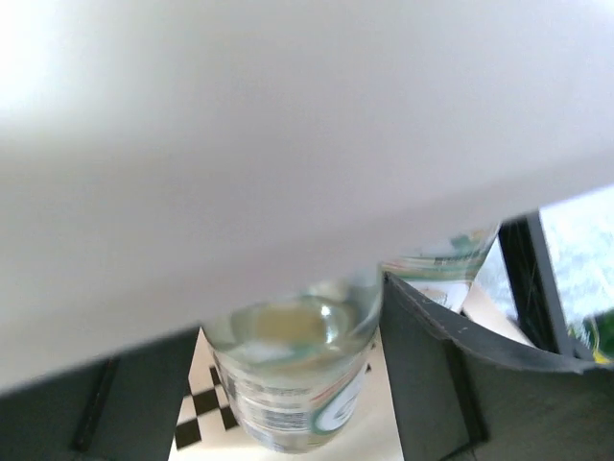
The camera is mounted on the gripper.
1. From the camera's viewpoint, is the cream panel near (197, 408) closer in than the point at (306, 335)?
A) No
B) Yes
A
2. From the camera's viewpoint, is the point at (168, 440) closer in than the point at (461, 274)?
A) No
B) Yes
B
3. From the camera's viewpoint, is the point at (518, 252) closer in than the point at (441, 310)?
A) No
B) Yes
A
